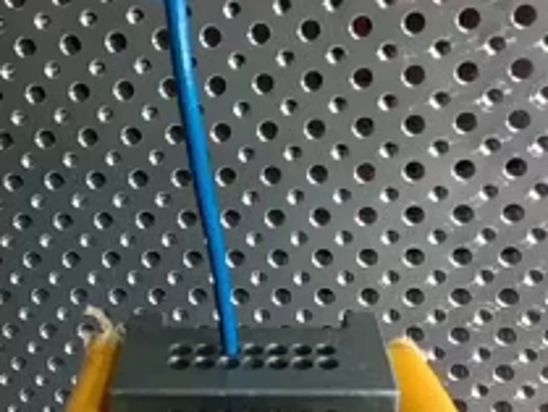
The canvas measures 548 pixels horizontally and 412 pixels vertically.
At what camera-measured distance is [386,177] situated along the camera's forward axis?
33.7cm

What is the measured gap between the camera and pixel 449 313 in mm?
359

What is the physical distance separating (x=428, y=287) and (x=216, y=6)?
0.499ft

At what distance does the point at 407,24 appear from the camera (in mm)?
315

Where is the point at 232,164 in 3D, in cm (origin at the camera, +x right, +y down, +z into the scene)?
(-1.8, -1.8, 34.3)

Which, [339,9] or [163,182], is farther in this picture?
[163,182]

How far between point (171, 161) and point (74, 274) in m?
0.079

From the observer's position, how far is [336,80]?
324 millimetres

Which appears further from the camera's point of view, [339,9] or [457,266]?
[457,266]

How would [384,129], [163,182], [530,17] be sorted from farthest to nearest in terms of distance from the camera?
[163,182]
[384,129]
[530,17]

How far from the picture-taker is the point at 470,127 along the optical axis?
32.7 centimetres

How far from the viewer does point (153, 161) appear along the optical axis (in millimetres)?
349

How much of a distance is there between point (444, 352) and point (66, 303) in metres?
0.183

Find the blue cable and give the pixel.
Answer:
(200, 150)

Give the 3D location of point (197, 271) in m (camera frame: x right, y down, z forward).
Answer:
(-0.036, 0.031, 0.366)

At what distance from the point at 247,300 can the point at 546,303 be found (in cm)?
13.4

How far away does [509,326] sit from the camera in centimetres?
35.8

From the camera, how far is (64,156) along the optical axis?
0.352 metres
